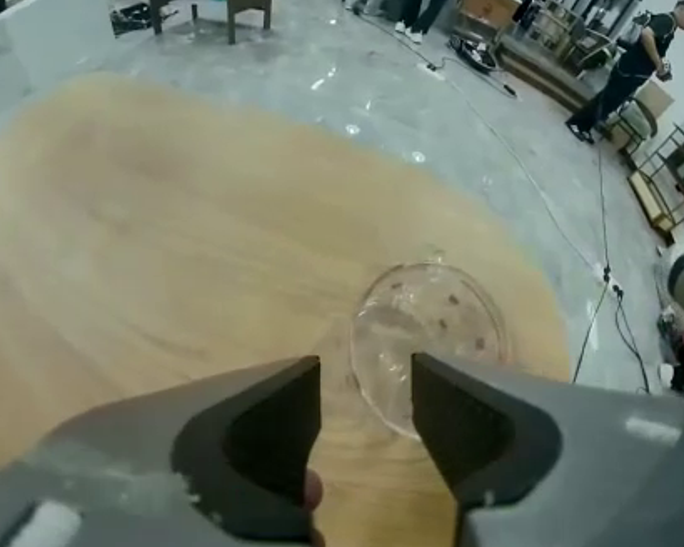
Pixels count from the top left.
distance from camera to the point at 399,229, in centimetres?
23.6 cm.
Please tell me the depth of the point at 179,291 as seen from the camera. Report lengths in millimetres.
187 mm.
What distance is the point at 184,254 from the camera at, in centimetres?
19.7 cm.
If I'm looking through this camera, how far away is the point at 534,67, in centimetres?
173.7 cm.
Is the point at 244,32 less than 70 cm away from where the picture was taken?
No.
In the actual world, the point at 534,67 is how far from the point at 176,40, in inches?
134.3 in.
